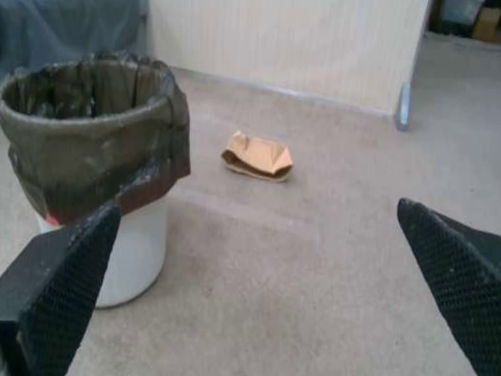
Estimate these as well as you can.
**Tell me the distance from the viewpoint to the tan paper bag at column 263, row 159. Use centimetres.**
Estimated at 88.1 centimetres.

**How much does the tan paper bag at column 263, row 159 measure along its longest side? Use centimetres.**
Around 18.7 centimetres long.

